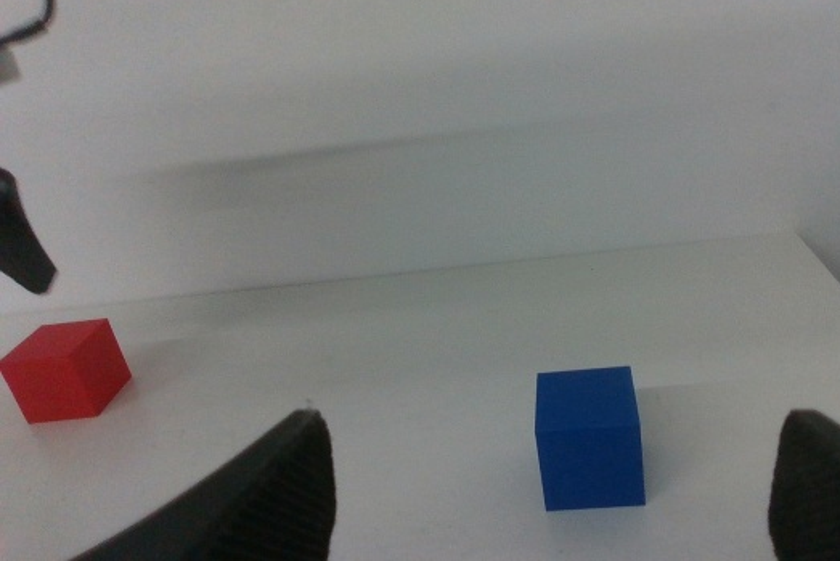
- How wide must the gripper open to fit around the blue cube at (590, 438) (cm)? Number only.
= 4.8
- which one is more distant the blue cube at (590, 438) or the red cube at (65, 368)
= red cube
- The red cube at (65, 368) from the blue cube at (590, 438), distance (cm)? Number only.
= 36.7
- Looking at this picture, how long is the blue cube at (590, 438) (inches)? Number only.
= 2.6
